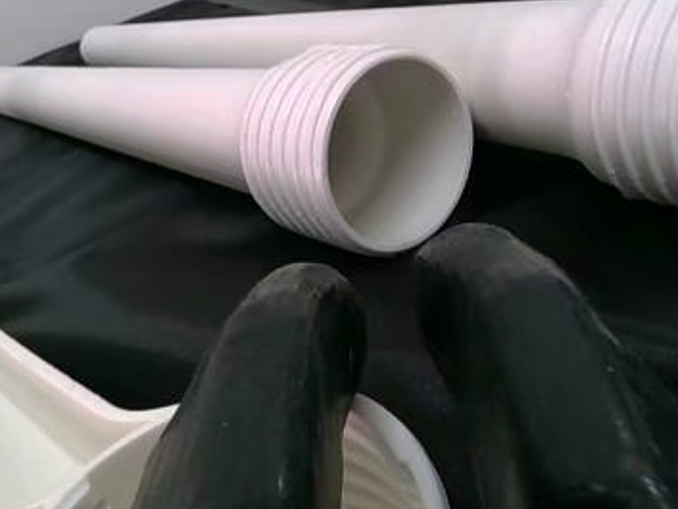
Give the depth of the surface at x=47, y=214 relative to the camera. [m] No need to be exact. 0.31 m.
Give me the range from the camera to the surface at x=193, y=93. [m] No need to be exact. 0.25 m.
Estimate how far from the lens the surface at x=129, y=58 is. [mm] 405 mm.
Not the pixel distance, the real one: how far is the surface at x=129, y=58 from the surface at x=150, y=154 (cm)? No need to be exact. 15 cm.
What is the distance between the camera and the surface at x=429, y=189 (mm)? 206 mm.
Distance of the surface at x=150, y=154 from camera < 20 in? Yep.
